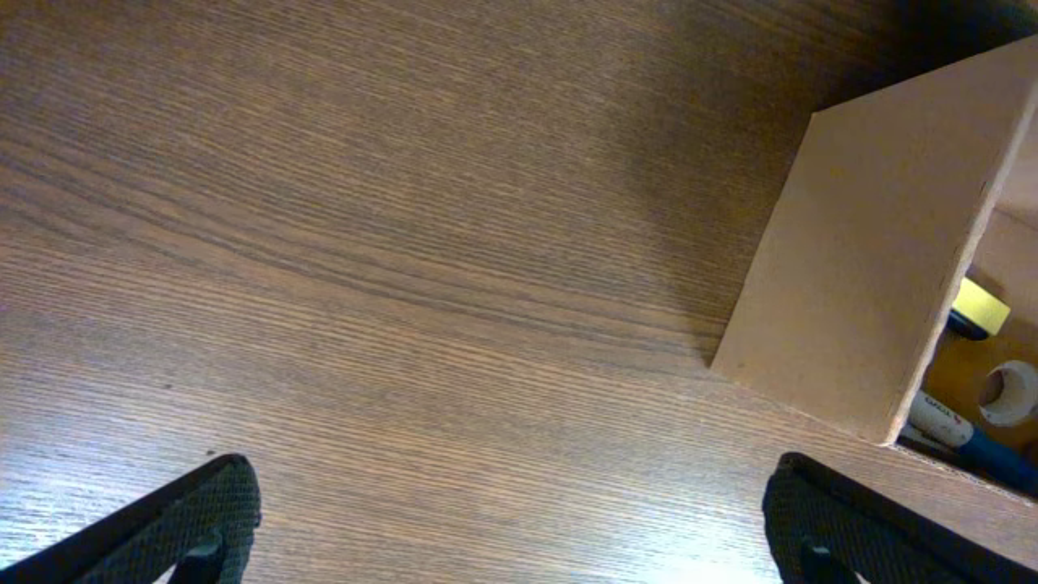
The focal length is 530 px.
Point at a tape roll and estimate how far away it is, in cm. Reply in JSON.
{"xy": [1007, 412], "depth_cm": 26.8}
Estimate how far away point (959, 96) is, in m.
0.178
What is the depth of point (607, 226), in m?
0.241
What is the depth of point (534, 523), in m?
0.248
